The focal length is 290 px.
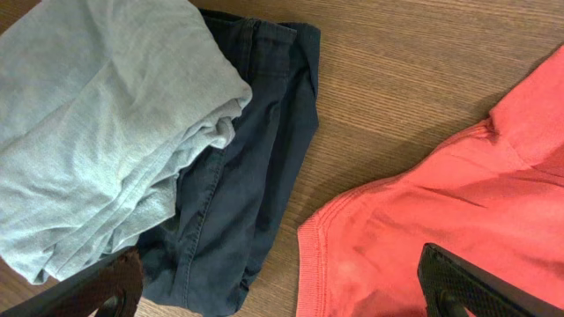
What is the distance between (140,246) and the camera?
22.8cm

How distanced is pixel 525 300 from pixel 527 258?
0.195m

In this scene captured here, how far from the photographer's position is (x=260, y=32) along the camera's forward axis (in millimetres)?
208

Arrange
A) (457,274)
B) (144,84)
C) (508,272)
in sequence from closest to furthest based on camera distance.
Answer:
(457,274) → (144,84) → (508,272)

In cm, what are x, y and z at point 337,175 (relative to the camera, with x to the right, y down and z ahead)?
(4.5, 1.4, 24.0)

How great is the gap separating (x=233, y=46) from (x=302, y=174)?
11.6 cm

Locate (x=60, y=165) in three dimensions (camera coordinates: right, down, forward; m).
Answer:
(-0.143, 0.004, 0.181)

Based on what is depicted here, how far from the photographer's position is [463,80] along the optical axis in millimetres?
230

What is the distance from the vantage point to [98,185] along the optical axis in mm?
188

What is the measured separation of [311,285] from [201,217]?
0.104 metres

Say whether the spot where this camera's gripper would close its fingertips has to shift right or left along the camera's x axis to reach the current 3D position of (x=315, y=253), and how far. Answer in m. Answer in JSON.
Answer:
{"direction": "right", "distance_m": 0.027}

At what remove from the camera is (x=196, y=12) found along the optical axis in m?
0.205

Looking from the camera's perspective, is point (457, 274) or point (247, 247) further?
point (247, 247)

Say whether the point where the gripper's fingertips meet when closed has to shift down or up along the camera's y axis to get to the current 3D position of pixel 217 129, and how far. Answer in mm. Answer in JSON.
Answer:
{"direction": "up", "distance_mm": 54}

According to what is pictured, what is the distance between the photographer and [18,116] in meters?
0.193

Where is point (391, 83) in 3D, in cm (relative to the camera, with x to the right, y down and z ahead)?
(9.1, -6.4, 24.0)

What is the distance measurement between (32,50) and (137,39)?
0.277ft

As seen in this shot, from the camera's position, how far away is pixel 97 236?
19.0 cm

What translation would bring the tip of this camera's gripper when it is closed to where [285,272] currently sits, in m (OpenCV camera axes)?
(0.003, 0.061, 0.143)

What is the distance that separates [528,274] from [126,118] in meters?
0.293

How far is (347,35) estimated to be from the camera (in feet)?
0.823

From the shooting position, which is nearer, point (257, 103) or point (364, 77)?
point (257, 103)

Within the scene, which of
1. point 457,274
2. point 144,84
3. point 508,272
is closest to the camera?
point 457,274

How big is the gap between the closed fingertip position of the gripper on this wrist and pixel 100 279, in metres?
0.051

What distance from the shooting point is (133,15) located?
18.8cm

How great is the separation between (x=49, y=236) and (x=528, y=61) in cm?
36.7
